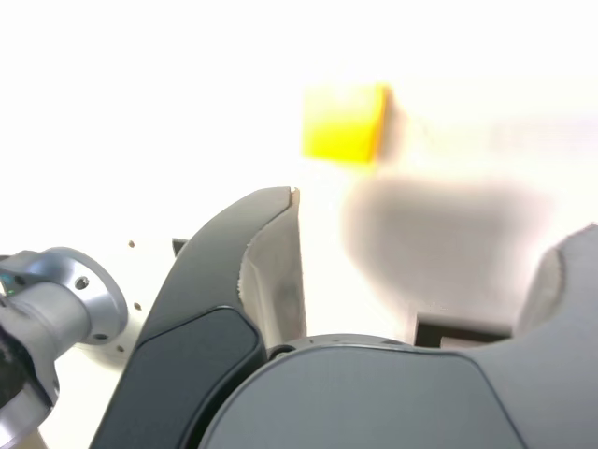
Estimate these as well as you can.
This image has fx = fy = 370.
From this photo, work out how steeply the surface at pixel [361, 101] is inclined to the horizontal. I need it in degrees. 2 degrees.
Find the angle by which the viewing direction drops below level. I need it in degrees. 61 degrees.
